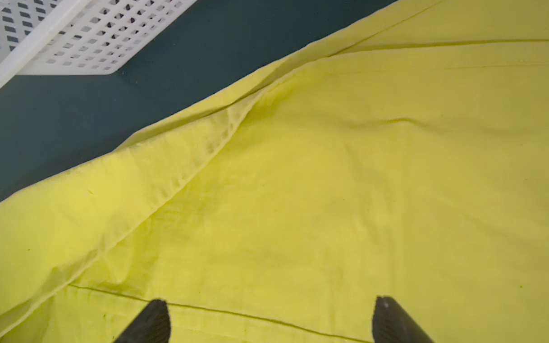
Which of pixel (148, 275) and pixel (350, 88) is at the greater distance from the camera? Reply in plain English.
Pixel (148, 275) is more distant.
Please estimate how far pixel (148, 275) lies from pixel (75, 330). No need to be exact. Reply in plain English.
About 107 mm.
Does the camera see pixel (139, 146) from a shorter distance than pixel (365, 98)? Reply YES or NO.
NO
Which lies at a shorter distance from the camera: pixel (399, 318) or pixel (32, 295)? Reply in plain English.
Should be pixel (399, 318).
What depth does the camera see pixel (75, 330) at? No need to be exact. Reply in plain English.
301 mm, roughly.
